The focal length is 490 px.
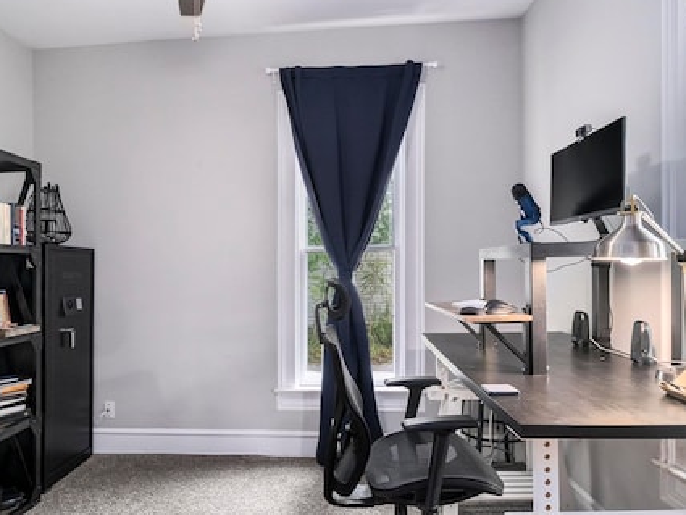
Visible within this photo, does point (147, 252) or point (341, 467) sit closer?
point (341, 467)

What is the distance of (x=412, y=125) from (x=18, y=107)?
260 centimetres

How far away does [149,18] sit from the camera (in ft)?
9.55

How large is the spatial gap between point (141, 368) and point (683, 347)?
290 cm

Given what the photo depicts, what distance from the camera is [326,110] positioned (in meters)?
3.13

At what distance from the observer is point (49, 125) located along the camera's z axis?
10.5 feet

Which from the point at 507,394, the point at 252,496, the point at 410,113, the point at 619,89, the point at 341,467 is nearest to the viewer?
the point at 507,394

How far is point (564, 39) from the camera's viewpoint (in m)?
2.65

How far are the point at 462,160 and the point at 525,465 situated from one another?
1842 mm

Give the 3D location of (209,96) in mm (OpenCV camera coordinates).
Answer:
(-903, -1074, 3204)

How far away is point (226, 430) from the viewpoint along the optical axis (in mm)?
3153

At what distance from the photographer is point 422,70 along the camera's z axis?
319cm

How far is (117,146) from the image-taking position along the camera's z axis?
3202 mm

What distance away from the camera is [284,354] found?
125 inches

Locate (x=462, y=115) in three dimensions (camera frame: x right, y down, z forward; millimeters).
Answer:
(746, -905, 3235)

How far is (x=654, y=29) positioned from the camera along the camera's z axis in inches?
76.0

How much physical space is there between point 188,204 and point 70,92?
44.8 inches

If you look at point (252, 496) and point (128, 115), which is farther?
point (128, 115)

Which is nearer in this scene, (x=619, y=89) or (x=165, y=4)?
(x=619, y=89)

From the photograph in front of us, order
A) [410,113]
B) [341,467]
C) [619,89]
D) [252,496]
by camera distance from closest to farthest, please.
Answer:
[341,467], [619,89], [252,496], [410,113]

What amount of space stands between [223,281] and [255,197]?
0.60m

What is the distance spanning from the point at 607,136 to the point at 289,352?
214cm

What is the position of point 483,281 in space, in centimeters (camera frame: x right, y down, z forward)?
(69, 12, 253)
